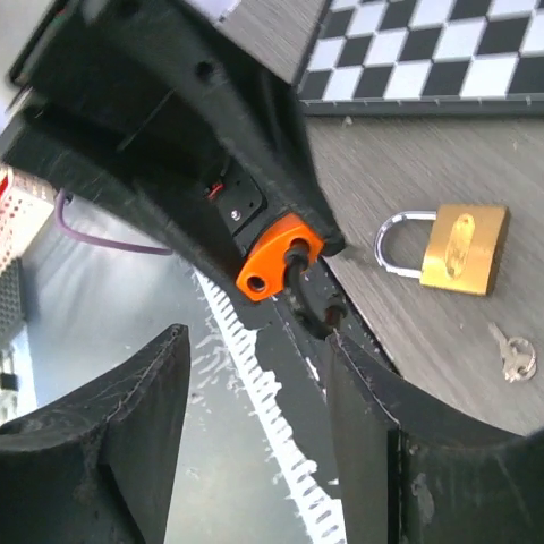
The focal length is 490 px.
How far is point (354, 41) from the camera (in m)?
0.478
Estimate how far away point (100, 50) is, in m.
0.177
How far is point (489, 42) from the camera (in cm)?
38.4
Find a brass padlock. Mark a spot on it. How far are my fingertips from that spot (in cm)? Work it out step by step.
Where the fingertips would meet: pixel (256, 329), depth ≈ 14.9 cm
Brass padlock: pixel (469, 232), depth ≈ 35.3 cm
Ahead = object depth - fingertip depth = 35.3 - 14.9 = 20.4 cm
Right of the fingertips ≈ 15.0 cm
Down from the fingertips ≈ -4.6 cm
Distance = sqrt(ahead^2 + right^2 + down^2) = sqrt(20.4^2 + 15.0^2 + (-4.6)^2) = 25.7 cm
